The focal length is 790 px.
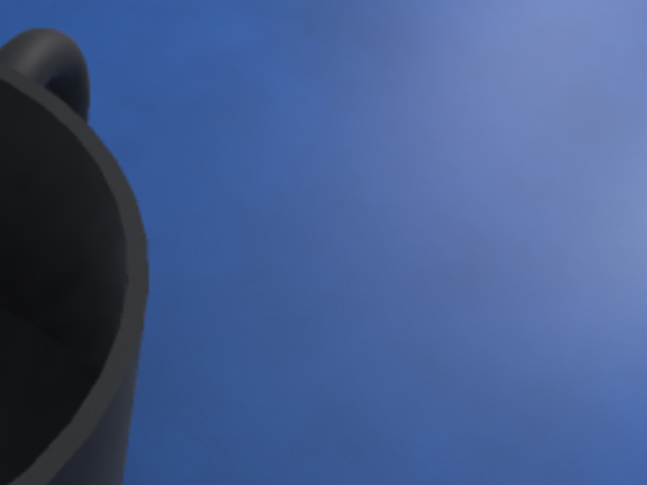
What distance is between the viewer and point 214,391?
20.2 cm

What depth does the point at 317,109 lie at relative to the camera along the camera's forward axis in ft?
0.880

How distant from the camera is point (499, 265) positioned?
24.9 cm

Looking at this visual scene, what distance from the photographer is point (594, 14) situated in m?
0.344

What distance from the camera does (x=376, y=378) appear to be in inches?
8.47

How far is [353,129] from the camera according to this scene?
0.876ft

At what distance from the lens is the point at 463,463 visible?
0.679ft

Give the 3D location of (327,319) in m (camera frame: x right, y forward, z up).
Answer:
(0.001, 0.222, -0.022)

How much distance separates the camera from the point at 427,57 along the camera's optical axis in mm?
298

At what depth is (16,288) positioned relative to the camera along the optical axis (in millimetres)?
185

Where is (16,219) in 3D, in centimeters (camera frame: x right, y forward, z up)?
(-6.2, 16.2, 0.5)

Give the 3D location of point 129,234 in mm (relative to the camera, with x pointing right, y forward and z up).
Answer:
(-29, 121, 1)
